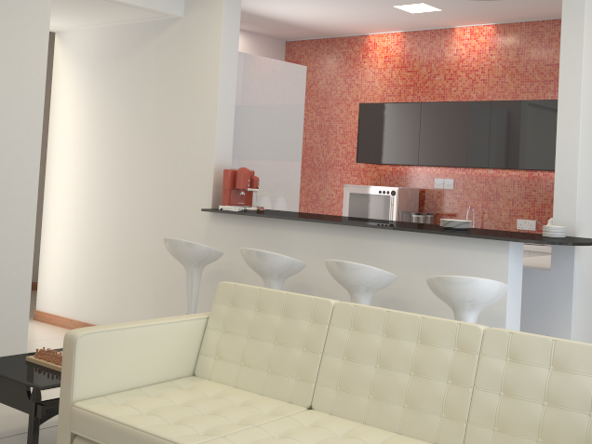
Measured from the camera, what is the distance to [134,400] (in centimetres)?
388

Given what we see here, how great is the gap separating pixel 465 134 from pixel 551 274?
3.03 meters

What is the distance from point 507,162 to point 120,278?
3.73 metres

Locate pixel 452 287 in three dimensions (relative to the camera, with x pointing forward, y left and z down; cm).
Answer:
(445, -85, 35)

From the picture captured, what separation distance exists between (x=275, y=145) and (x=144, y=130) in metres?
1.14

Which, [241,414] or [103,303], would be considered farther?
[103,303]

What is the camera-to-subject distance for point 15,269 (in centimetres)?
591

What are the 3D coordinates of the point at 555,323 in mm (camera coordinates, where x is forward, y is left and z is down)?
(5315, -1669, 651)

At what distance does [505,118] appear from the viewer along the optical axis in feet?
25.7

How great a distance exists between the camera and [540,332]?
538 cm

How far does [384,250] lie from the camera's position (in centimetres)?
542

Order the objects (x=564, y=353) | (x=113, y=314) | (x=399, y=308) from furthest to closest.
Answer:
(x=113, y=314), (x=399, y=308), (x=564, y=353)

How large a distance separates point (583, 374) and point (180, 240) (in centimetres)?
340

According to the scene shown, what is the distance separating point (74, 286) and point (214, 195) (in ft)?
6.47

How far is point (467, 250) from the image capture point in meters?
5.02

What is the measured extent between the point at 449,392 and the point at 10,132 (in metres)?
3.75

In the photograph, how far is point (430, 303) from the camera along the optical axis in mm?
5196

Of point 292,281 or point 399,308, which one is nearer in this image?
point 399,308

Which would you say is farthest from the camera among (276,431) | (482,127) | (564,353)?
(482,127)

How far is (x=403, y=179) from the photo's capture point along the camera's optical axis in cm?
902

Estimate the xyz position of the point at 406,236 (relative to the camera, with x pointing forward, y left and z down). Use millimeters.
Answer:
(5311, -711, 94)

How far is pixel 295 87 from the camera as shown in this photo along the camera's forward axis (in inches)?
291

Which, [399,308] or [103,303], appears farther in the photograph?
[103,303]
